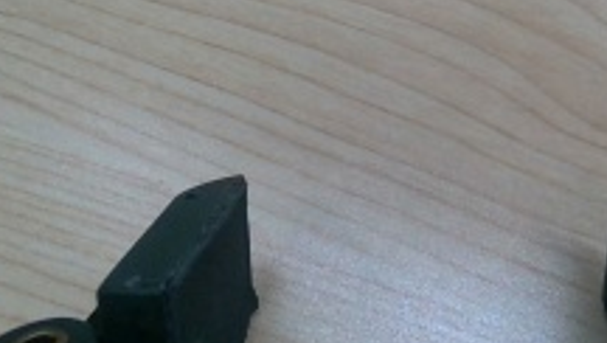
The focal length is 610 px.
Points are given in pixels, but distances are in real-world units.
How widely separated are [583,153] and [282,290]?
2.56 inches

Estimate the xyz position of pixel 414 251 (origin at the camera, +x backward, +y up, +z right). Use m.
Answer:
(-0.110, -0.015, 0.021)

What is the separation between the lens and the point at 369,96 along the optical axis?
0.129 meters

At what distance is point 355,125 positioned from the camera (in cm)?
12.6

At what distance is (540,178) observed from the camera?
0.377 ft

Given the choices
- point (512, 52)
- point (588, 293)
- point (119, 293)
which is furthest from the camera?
point (512, 52)

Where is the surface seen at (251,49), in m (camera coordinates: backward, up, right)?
(-0.140, 0.027, -0.011)

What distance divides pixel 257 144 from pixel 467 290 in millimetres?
51

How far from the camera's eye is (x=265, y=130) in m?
0.128

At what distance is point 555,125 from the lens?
0.121m

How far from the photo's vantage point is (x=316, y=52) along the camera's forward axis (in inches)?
5.43

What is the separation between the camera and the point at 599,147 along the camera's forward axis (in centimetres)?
11.7

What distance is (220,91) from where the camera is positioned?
0.442 ft

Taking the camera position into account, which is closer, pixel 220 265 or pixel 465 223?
pixel 220 265

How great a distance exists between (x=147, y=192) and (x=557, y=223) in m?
0.079

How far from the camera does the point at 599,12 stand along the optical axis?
135mm

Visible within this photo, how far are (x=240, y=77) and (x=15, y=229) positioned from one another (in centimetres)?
5.3

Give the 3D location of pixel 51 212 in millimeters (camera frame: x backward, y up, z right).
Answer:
(-124, -8, -48)

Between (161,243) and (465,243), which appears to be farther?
(465,243)

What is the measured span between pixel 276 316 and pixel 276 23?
7.0 cm

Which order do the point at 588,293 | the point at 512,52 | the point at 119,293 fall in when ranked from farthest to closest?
the point at 512,52 → the point at 588,293 → the point at 119,293

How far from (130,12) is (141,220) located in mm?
56

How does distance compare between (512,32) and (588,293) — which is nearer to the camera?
(588,293)
